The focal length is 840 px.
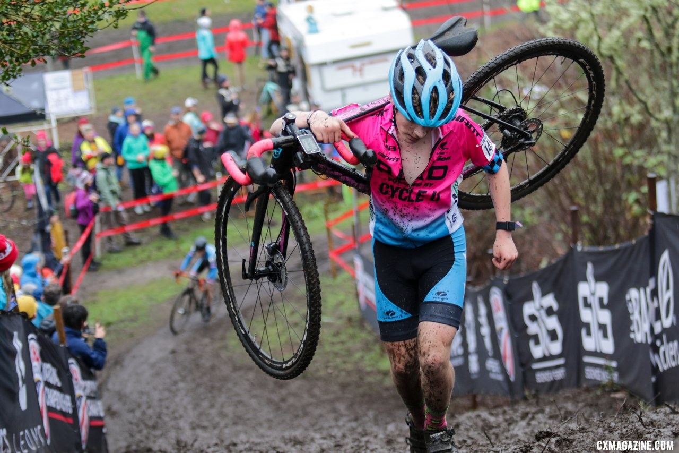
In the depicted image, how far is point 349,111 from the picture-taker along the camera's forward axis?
5207 mm

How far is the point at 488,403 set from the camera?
36.9 ft

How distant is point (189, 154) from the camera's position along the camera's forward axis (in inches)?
684

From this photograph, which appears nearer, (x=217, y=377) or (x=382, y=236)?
(x=382, y=236)

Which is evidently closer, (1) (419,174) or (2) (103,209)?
(1) (419,174)

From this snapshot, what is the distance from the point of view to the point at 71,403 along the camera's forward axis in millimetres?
8469

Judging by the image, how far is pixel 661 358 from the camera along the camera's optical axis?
8.29 metres

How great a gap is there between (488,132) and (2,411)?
13.9 ft

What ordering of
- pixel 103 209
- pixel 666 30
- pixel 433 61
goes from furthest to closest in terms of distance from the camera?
1. pixel 103 209
2. pixel 666 30
3. pixel 433 61

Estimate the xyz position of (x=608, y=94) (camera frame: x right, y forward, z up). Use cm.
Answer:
(431, 1345, 212)

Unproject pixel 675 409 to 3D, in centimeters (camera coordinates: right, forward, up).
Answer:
(292, 729, -159)

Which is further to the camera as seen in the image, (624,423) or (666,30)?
(666,30)

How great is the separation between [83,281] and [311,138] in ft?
38.6

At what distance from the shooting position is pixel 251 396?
12133mm

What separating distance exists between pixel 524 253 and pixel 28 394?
9870 mm

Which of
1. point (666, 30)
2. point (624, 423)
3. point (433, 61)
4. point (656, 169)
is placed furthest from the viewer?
point (656, 169)

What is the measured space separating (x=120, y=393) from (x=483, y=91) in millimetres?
7878

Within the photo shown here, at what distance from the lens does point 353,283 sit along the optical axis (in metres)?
15.9

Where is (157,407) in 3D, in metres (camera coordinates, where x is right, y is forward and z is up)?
(-2.57, 11.82, -2.55)

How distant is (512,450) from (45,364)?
428cm

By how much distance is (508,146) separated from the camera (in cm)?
562

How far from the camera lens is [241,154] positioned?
17.2 meters

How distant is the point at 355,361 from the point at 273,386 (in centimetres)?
140
